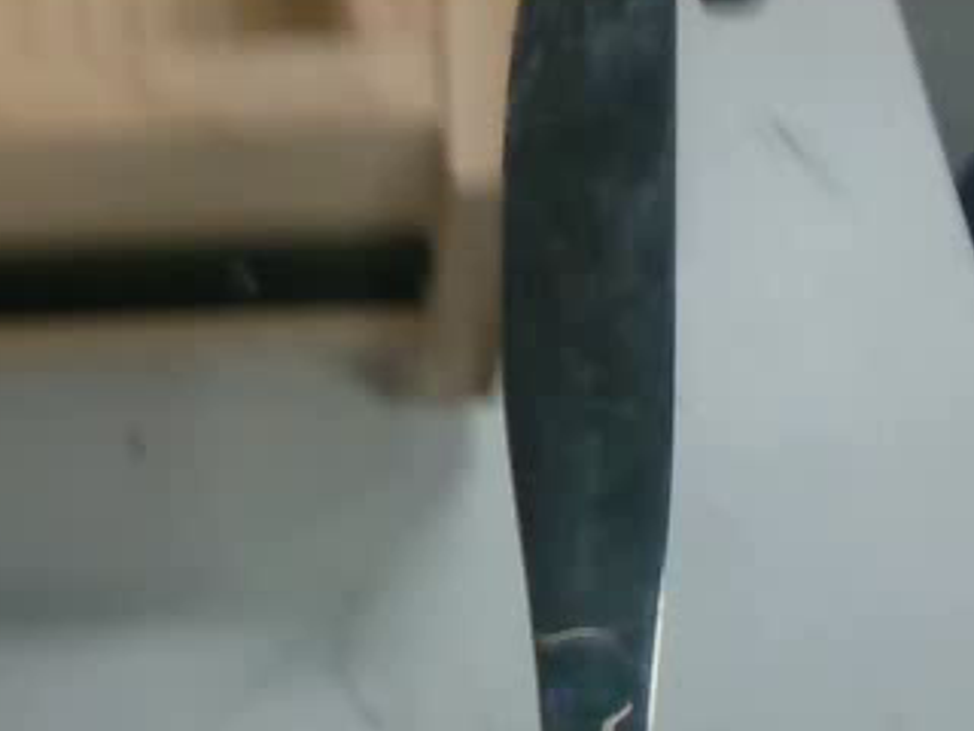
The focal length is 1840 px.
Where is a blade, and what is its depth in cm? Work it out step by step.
Pixel: (592, 86)
Opposite edges: (506, 394), (670, 396)
Span in the image = sqrt((670 - 506)^2 + (396 - 394)^2) = 164 px
Actual span ≈ 1.5 cm
Distance = focal length * actual span / span in the image = 1840 * 1.5 / 164 = 16.8 cm
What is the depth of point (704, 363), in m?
0.383
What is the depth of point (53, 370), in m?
0.388
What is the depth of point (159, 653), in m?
0.369
